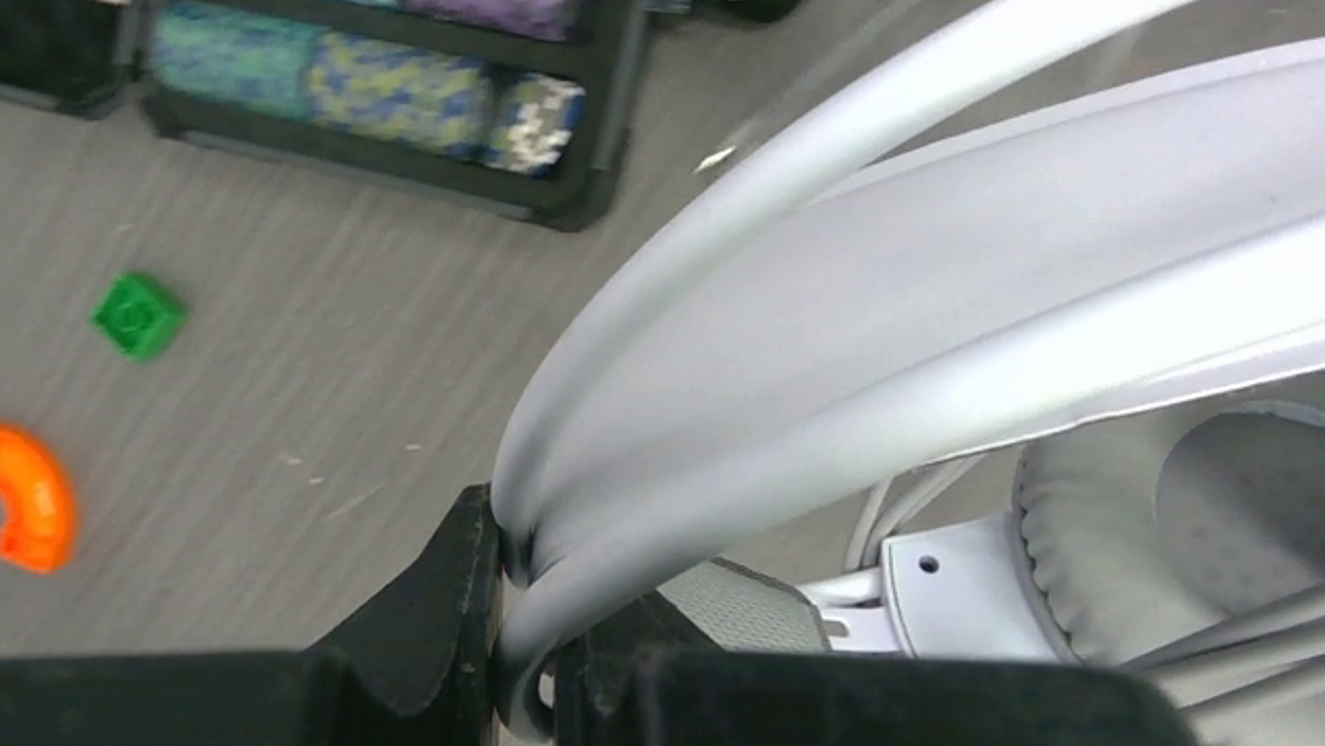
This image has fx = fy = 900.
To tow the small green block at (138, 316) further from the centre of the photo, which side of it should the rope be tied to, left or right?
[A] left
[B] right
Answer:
A
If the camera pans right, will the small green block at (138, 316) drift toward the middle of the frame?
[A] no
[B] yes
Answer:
A
